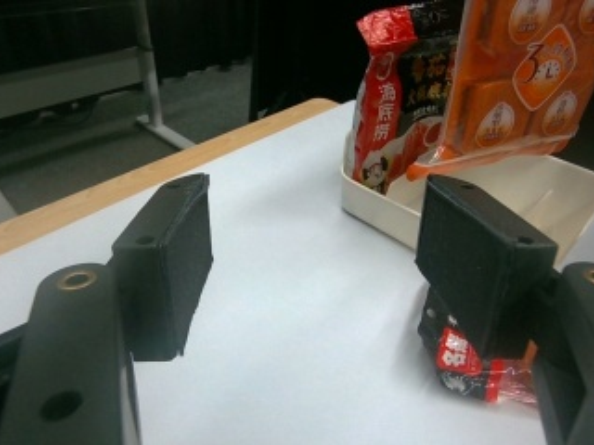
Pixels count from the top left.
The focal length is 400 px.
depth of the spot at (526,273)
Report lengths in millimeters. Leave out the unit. 77
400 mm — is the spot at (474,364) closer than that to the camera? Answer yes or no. Yes.
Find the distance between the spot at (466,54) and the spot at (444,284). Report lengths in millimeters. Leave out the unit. 238
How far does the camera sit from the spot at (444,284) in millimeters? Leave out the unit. 98
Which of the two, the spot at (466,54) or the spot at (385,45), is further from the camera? spot at (385,45)
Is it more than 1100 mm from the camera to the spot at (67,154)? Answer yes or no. Yes.
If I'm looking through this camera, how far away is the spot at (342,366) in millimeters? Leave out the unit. 312
